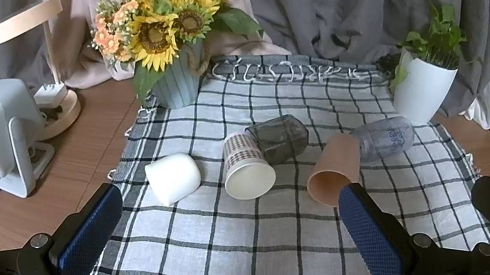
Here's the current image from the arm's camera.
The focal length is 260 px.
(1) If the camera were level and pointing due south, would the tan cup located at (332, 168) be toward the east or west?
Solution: west
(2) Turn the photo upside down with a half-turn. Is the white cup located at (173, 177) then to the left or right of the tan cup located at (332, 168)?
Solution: right
